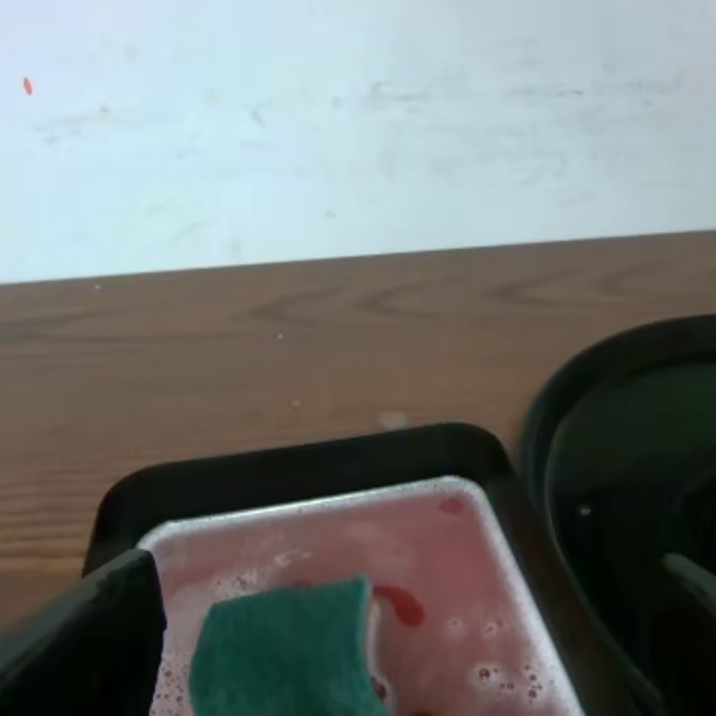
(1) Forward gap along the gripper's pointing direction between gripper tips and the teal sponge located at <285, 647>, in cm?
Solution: 9.4 cm more.
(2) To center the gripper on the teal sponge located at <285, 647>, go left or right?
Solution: left
